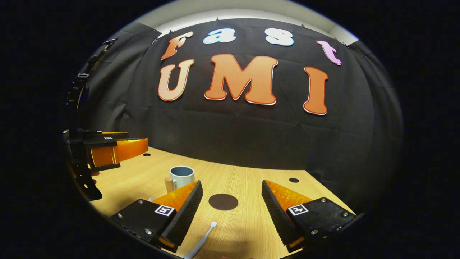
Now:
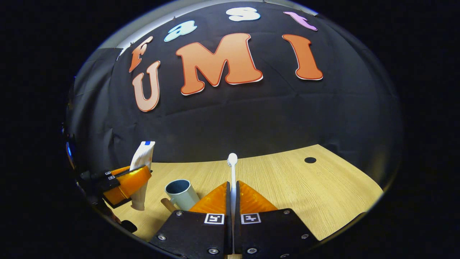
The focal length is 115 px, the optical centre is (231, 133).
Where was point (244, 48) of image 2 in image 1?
[268, 73]
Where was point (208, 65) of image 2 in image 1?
[234, 79]
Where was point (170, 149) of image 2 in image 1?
[174, 140]
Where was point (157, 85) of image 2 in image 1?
[184, 81]
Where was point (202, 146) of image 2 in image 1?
[205, 146]
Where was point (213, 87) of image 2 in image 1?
[233, 99]
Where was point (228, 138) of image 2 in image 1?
[229, 145]
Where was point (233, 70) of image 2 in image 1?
[253, 90]
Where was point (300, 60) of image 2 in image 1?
[312, 94]
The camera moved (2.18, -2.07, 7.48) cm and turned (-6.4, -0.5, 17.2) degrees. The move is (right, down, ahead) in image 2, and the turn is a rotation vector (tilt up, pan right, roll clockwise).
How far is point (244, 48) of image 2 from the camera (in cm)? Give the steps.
Same point in image 1: (268, 73)
Lens distortion: too large to triangulate
Estimated depth ≈ 34.5 cm
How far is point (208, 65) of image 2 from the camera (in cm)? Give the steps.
Same point in image 1: (234, 79)
Lens distortion: too large to triangulate
Estimated depth ≈ 39.9 cm
